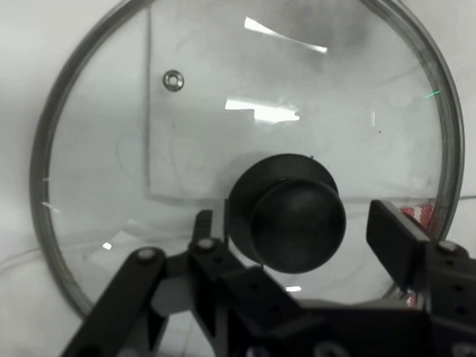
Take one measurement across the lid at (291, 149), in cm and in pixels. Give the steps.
Real size ≈ 26.0 cm
Edge pixels: (31, 160), (462, 142)
Size in the image = √((462 − 31)² + (160 − 142)²) = 431 px
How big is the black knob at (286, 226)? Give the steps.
Real size ≈ 4.4 cm
Edge pixels: (251, 228), (344, 224)
Size in the image = √((344 − 251)² + (228 − 224)²) = 93 px
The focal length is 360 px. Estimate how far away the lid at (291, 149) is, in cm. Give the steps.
Depth = focal length × real size / size in the image = 360 × 26.0 / 431 = 21.7 cm
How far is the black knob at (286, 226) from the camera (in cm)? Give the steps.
Depth = focal length × real size / size in the image = 360 × 4.4 / 93 = 17.0 cm
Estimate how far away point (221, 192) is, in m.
0.22
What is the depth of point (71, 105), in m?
0.19
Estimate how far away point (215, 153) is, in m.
0.21
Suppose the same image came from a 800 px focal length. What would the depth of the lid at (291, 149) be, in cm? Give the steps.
Depth = focal length × real size / size in the image = 800 × 26.0 / 431 = 48.3 cm
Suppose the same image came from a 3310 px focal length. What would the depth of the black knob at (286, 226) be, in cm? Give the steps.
Depth = focal length × real size / size in the image = 3310 × 4.4 / 93 = 156.6 cm
